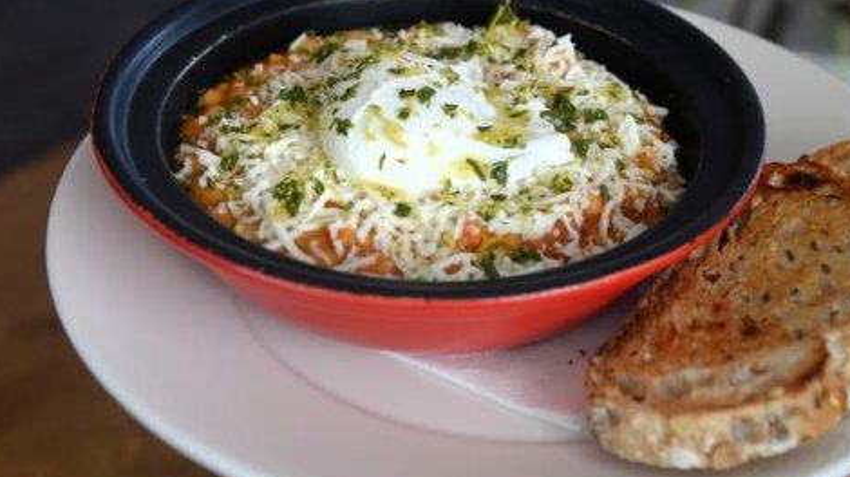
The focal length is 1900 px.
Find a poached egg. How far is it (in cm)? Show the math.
Position in the image: (434, 127)
Endpoints: (321, 114), (570, 143)
Apparent size = sqrt((570 - 321)**2 + (143 - 114)**2) = 251 px
Real size ~ 7.2 cm
Distance from the camera = focal length * real size / apparent size = 1900 * 7.2 / 251 = 54.5 cm
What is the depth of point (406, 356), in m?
0.525
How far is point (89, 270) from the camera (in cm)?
53.5
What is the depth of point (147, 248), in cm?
54.8
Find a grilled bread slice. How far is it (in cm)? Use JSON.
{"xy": [762, 329], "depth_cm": 51.3}
